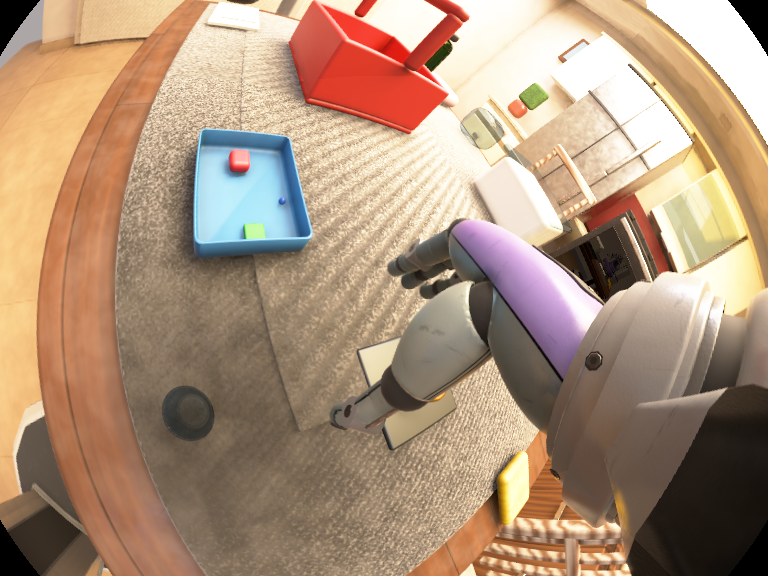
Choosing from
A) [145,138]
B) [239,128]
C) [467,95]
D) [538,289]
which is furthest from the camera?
[467,95]

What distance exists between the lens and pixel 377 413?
0.362 feet

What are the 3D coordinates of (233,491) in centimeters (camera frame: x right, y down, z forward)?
(-14.6, 19.8, 18.1)

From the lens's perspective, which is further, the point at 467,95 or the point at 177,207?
the point at 467,95

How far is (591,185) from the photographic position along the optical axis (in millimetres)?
1618

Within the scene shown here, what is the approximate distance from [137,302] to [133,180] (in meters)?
0.169

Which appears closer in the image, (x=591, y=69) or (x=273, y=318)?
(x=273, y=318)

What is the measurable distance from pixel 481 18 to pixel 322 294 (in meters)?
3.919

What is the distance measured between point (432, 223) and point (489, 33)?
3.816 meters

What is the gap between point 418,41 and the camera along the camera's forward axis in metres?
2.276

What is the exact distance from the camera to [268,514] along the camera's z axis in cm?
18.8

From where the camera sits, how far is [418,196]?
0.552 m

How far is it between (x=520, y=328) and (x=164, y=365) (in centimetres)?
28.7

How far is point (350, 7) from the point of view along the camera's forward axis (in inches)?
61.90

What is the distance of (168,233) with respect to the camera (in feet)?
0.778

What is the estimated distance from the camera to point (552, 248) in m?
2.660

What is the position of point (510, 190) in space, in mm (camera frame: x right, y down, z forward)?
(362, -279, 682)

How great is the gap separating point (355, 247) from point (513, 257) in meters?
0.327

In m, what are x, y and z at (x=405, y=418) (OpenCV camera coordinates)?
(0.028, 0.169, 0.322)

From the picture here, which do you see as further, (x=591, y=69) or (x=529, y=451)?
(x=591, y=69)

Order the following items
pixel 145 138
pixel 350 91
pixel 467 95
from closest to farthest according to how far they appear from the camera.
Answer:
1. pixel 145 138
2. pixel 350 91
3. pixel 467 95

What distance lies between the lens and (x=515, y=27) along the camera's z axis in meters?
2.090
